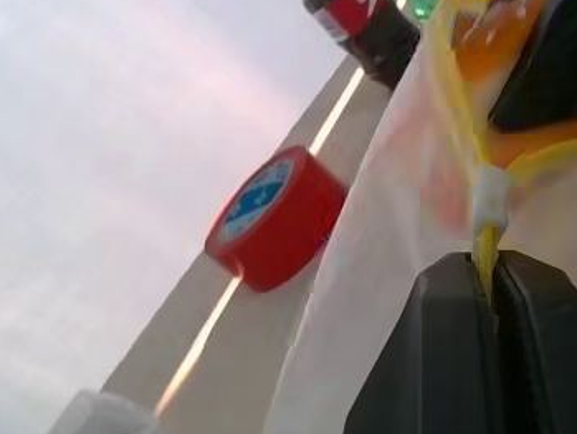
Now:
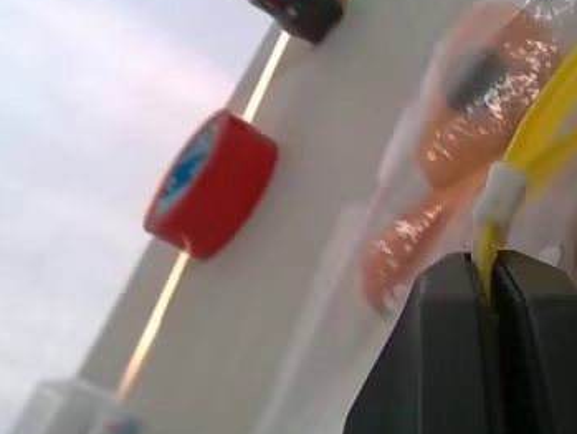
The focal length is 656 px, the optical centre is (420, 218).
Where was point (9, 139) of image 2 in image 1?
[72, 135]
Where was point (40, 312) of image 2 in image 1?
[73, 308]
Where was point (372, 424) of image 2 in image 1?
on the gripper
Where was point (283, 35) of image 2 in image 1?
[357, 74]
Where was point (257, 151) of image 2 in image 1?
[327, 192]
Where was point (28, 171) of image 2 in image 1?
[86, 168]
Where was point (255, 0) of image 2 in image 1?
[343, 42]
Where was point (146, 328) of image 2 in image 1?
[188, 350]
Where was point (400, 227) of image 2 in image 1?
hidden
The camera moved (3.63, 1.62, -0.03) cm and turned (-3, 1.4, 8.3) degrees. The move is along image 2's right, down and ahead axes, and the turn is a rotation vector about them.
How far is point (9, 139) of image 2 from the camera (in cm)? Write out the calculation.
In image 1: (72, 135)
Lens distortion: too large to triangulate
Estimated depth ≈ 73.4 cm
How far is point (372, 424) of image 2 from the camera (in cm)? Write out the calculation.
In image 1: it moves with the camera, so can't triangulate
Estimated depth ≈ 6.6 cm
